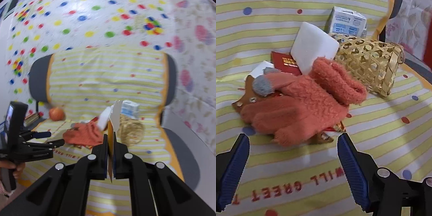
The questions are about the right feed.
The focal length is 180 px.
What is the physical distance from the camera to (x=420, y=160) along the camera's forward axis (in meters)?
0.201

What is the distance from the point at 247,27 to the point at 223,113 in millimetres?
158

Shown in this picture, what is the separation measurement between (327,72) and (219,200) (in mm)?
162

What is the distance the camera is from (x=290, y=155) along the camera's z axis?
0.165m

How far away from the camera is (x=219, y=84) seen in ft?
0.783

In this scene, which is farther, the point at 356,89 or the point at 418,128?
the point at 418,128

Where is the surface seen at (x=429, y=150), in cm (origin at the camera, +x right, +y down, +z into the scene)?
(15.5, 6.2, 21.7)

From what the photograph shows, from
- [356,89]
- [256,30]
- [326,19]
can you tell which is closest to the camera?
[356,89]

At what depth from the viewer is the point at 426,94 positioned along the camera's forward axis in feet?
1.048

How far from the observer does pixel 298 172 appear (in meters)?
0.156

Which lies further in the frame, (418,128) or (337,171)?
(418,128)

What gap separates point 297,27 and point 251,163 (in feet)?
0.854

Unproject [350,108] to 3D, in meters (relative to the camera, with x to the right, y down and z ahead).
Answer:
(0.037, 0.001, 0.248)

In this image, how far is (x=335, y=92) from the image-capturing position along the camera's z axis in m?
0.198

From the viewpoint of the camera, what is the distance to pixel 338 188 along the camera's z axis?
0.501 ft

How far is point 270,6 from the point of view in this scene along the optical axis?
252 millimetres

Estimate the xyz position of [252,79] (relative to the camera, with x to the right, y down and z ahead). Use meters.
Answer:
(-0.095, -0.038, 0.220)

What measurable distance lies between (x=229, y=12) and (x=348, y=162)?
0.267 metres

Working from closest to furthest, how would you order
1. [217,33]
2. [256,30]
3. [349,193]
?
[349,193]
[217,33]
[256,30]

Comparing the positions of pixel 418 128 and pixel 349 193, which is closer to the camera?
pixel 349 193

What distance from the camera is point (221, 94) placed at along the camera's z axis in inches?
8.54

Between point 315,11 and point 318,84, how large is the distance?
7.38 inches

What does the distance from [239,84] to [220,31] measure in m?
0.095
